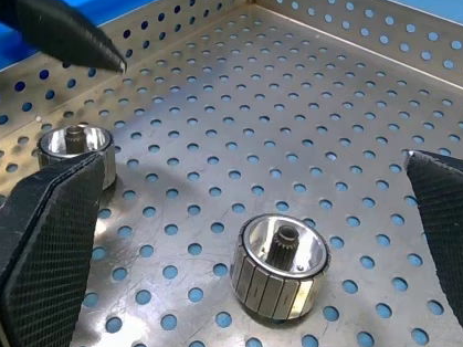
**Across, is the metal roller seen at 282,258 bigger than 2 centimeters?
A: Yes
B: No**
A

**What is the distance between the camera and the metal roller seen at 282,258?
A: 95.6 centimeters
B: 16.2 centimeters
C: 52.9 centimeters
D: 29.3 centimeters**
B

